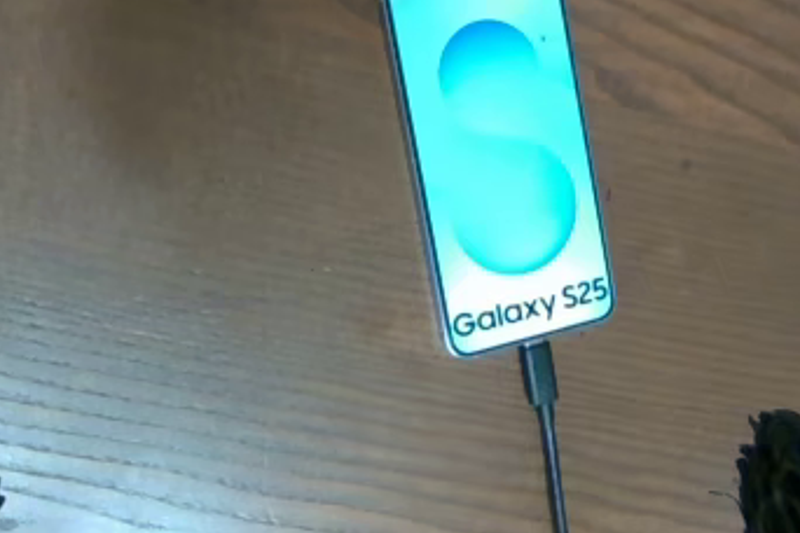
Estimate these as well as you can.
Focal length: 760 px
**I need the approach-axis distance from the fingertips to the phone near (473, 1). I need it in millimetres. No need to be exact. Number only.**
206

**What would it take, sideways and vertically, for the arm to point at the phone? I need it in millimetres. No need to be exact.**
47 right and 14 up

